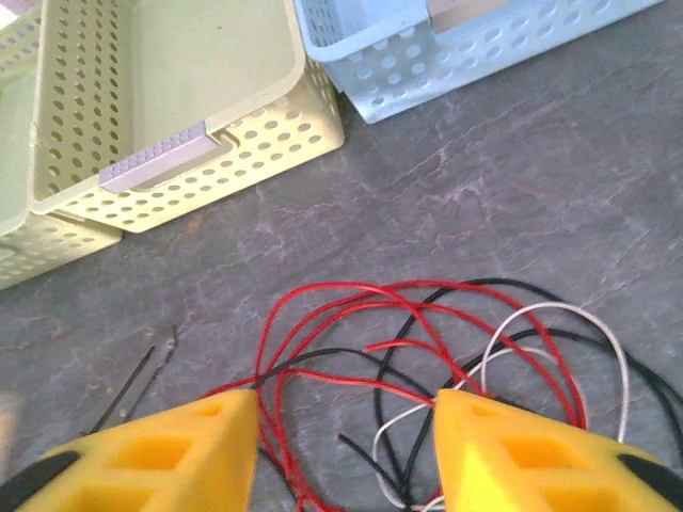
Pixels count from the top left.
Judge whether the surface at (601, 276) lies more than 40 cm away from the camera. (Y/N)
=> N
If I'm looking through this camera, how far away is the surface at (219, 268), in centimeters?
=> 30.7 cm
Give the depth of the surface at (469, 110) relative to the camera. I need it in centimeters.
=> 26.6 cm
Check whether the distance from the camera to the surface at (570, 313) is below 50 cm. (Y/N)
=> Y
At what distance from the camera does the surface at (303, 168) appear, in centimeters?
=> 30.2 cm
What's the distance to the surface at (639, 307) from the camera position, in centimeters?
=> 20.4 cm
